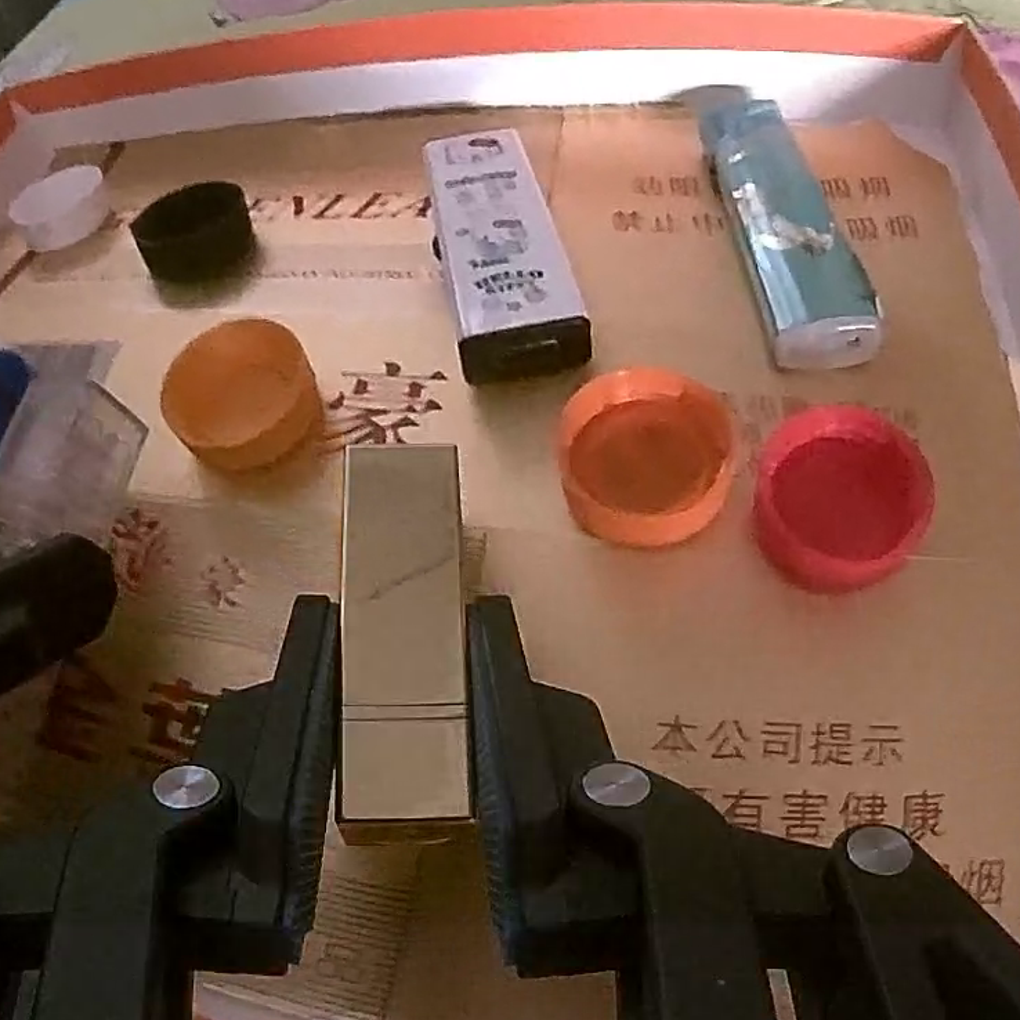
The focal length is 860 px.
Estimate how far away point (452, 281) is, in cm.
16.5
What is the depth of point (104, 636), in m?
0.15
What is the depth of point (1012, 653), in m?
0.11
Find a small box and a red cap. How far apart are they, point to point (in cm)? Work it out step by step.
Small box: at (405, 679), depth: about 10.7 cm
Red cap: at (842, 487), depth: about 12.6 cm
Difference across the image: about 7.4 cm
Depth difference = 12.6 - 10.7 = 1.9 cm
Straight-line distance = sqrt(difference across the image^2 + depth difference^2) = sqrt(7.4^2 + 1.9^2) = 7.6 cm
